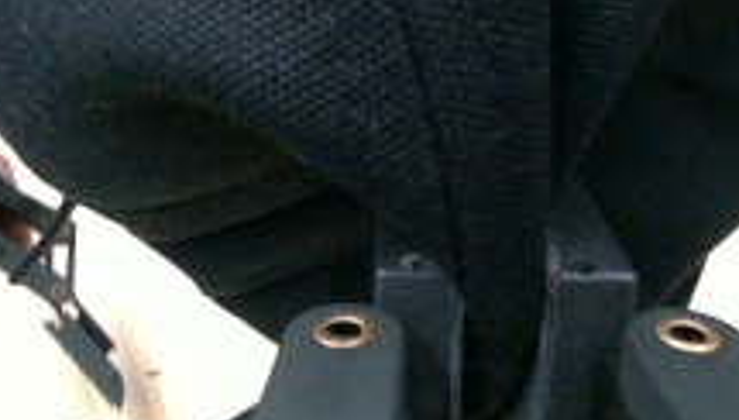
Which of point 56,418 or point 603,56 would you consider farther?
point 56,418

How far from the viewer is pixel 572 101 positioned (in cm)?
7.6

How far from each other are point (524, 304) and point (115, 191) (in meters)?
0.051

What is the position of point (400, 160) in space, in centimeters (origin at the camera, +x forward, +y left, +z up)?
(6.9, -0.3, 0.5)

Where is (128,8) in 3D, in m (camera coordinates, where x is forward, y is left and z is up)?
(0.069, 0.022, 0.019)

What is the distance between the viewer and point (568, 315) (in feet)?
0.245

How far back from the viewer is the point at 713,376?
0.064 m

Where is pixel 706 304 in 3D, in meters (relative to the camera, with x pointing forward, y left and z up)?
(0.433, -0.197, -0.055)

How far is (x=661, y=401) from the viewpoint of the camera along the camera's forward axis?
0.063 meters

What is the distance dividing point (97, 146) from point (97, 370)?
0.215m

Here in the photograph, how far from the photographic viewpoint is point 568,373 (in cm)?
7.7

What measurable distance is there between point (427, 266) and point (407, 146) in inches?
0.56

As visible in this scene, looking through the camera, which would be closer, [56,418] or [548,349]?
[548,349]

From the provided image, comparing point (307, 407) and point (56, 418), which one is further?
point (56, 418)

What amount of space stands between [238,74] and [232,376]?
373 millimetres

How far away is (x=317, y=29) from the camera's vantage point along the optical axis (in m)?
0.064

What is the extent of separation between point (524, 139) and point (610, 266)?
0.017 m

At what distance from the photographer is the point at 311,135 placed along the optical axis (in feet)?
0.225

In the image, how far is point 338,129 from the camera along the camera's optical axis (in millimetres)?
68

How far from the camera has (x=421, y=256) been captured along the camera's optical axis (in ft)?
0.252
